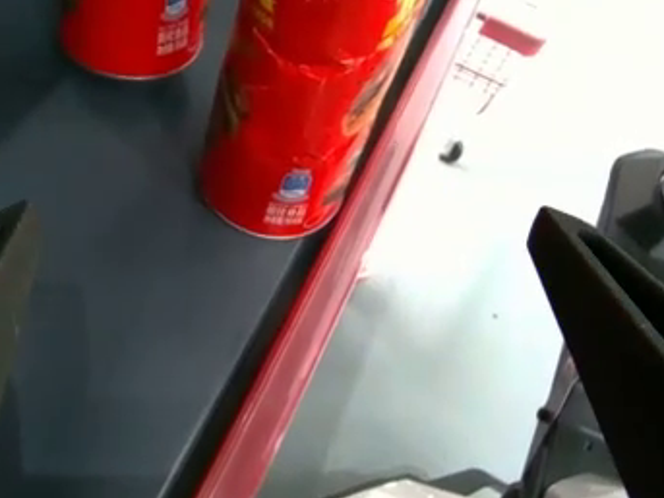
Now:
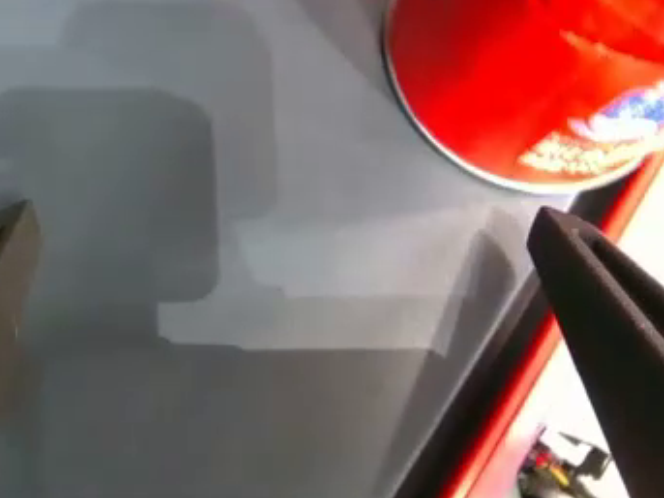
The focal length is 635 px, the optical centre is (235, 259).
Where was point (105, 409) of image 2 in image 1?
[71, 357]
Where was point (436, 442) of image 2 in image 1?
[251, 360]
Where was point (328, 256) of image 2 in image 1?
[186, 274]
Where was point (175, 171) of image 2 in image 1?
[101, 239]
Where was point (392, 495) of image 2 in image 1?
[229, 385]
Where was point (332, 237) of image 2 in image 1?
[187, 265]
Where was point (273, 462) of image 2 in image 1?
[166, 374]
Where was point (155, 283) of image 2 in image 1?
[95, 293]
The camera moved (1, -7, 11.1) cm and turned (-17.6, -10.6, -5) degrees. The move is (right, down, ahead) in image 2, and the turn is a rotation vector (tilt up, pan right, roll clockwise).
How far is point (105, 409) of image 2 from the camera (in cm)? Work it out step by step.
In image 1: (71, 357)
Lens distortion: small
Corrected for the turn = (71, 357) rotated by (17.6, 10.6, 5) degrees = (193, 151)
Disparity in y = 151 - 409 = -258 px
Pixels from centre = 151 - 259 = -108 px
Depth = (focal length · move down - pixels from centre · move ahead) / disparity = (635 · (-7) - (-108) · 11.1) / (-258) = (-4445 - (-1198.8)) / (-258) = -3246.2 / (-258) = 12.6 cm
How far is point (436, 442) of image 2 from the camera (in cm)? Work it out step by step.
In image 1: (251, 360)
Lens distortion: small
Corrected for the turn = (251, 360) rotated by (17.6, 10.6, 5) degrees = (371, 169)
Disparity in y = 169 - 442 = -273 px
Pixels from centre = 169 - 259 = -90 px
Depth = (focal length · move down - pixels from centre · move ahead) / disparity = (635 · (-7) - (-90) · 11.1) / (-273) = (-4445 - (-999)) / (-273) = -3446 / (-273) = 12.6 cm
